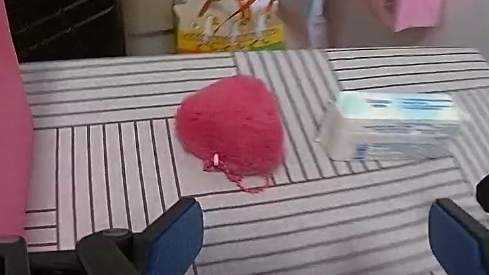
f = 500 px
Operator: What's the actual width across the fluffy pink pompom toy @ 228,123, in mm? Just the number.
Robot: 52
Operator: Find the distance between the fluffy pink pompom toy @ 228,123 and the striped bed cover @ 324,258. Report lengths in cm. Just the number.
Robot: 9.0
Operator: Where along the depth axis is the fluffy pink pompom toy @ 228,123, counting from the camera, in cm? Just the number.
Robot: 27.1
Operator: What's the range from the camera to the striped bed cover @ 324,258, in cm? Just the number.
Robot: 25.8
